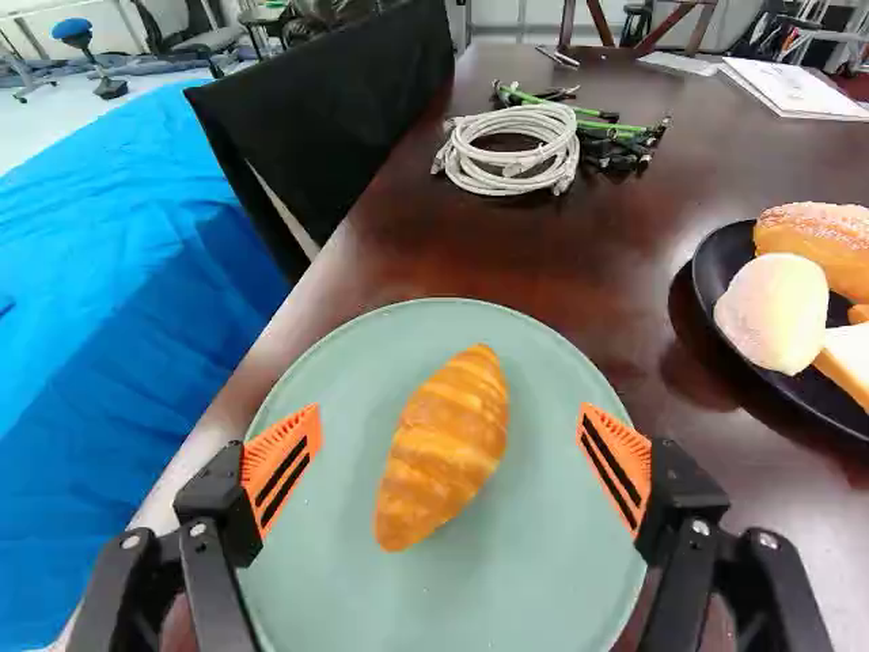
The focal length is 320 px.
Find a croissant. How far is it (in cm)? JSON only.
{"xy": [444, 447], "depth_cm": 18.2}
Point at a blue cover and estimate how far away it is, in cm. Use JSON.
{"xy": [121, 353], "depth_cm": 63.0}
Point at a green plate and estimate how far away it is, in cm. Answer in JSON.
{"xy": [447, 599], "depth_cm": 17.2}
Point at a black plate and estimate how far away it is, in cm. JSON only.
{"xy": [733, 353], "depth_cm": 26.5}
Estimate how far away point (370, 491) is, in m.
0.204
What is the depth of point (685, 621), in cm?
7.9
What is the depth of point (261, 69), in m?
0.379
